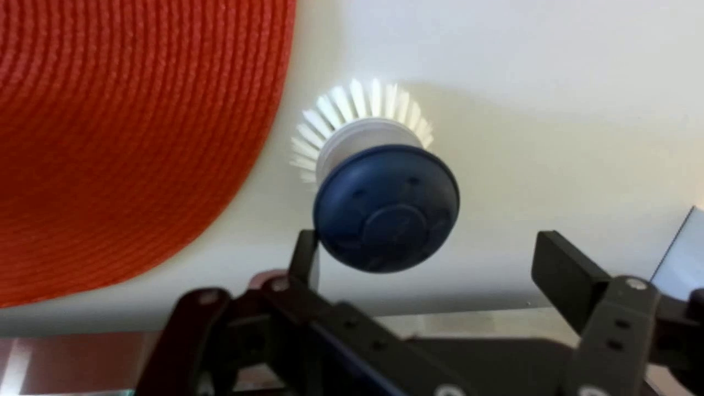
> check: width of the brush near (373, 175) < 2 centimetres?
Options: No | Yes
No
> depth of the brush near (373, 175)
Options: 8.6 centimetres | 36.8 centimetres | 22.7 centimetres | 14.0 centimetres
14.0 centimetres
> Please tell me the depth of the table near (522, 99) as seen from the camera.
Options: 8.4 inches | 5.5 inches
8.4 inches
